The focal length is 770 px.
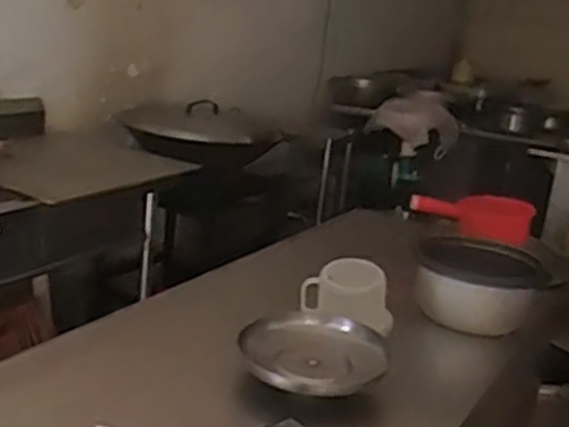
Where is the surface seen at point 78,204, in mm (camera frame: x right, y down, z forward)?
(-512, -22, 1911)

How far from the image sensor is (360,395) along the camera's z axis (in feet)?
3.50

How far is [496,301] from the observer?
138.7cm

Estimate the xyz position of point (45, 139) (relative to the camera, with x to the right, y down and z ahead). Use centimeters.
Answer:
(-80.1, -24.9, 257.2)

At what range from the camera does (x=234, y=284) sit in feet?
4.62

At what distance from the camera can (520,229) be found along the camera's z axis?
1.79m

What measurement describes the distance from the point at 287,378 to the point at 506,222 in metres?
0.89

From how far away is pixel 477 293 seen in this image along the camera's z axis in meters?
1.39

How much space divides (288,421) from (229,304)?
318 millimetres

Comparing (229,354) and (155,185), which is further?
(155,185)

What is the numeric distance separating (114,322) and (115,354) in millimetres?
159

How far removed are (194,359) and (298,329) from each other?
183 millimetres

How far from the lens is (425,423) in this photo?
105.7cm

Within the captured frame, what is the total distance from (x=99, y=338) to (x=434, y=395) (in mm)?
508

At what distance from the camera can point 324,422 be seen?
1.04 m

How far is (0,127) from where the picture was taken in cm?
242.7

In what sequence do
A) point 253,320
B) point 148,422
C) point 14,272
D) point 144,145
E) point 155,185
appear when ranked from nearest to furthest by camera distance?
1. point 148,422
2. point 253,320
3. point 14,272
4. point 155,185
5. point 144,145

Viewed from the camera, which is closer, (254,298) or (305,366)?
(305,366)

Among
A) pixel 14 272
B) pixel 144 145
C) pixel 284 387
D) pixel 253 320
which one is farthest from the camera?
pixel 144 145

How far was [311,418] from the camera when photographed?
41.34 inches

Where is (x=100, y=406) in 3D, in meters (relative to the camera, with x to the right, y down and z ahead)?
(-0.235, 0.246, 0.980)

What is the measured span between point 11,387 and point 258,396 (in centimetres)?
33.3

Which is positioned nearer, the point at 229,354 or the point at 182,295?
the point at 229,354
